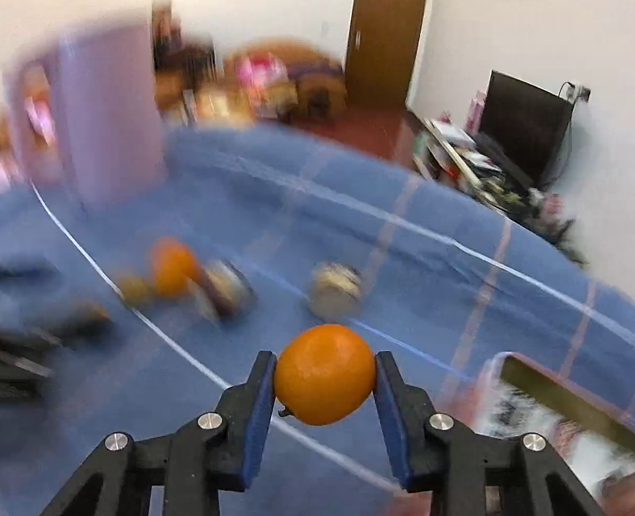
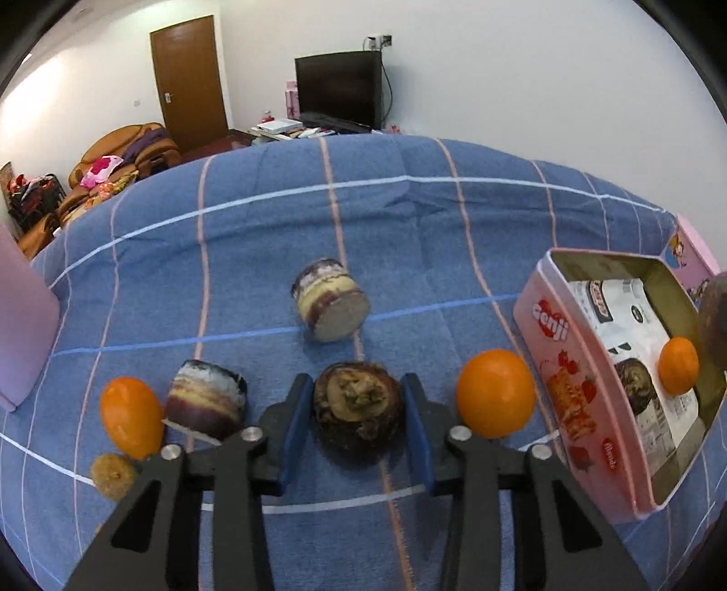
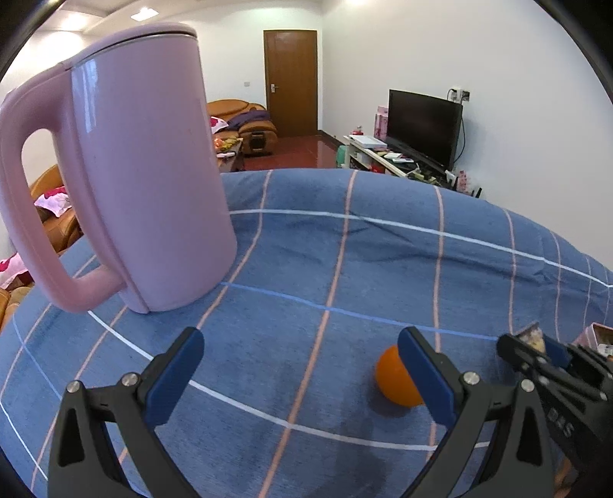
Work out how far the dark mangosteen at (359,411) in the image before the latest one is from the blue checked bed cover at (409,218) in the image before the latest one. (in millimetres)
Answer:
124 millimetres
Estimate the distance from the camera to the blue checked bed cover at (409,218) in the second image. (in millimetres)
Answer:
170 millimetres
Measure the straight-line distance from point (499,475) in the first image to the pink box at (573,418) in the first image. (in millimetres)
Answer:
173 millimetres
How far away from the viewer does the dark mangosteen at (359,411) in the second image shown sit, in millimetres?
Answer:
99 millimetres
